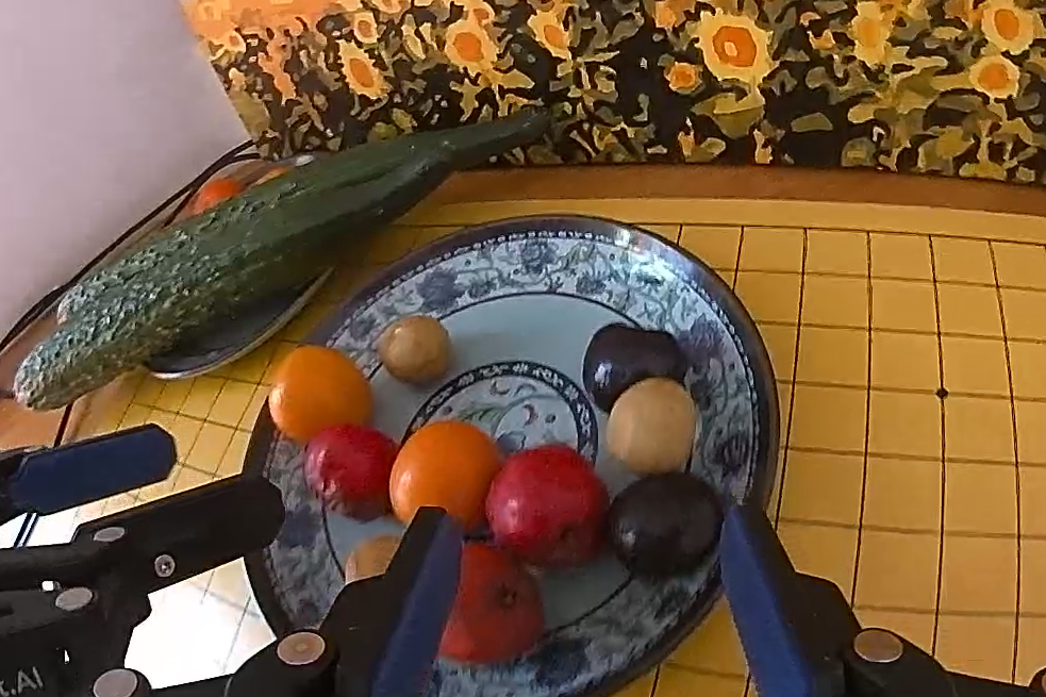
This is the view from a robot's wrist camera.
Q: Suppose the orange @ (324, 390) is moved to where the small tan-brown round fruit @ (654, 418) now sits. Which way does it go in the image, left or right?
A: right
Q: If a crop box centered on the orange @ (324, 390) were slid until it was centered on the small tan-brown round fruit @ (654, 418), would it slide right or left?
A: right
